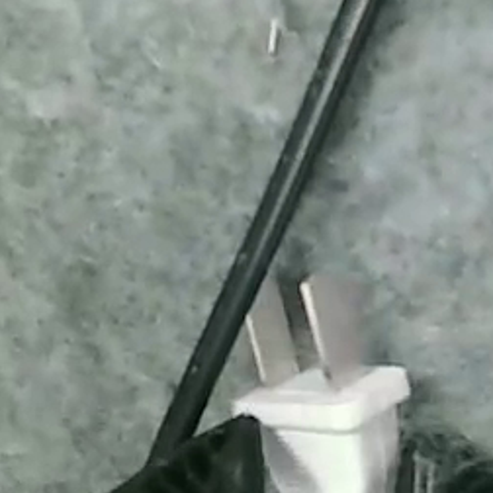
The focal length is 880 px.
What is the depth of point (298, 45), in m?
0.124
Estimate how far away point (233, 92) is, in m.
0.129
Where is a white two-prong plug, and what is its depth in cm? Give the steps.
Pixel: (329, 415)
Edges: (279, 490), (397, 429)
Apparent size = sqrt((397 - 279)^2 + (490 - 429)^2) = 133 px
True size: about 1.9 cm
Depth = focal length * true size / apparent size = 880 * 1.9 / 133 = 12.6 cm
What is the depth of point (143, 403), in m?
0.150
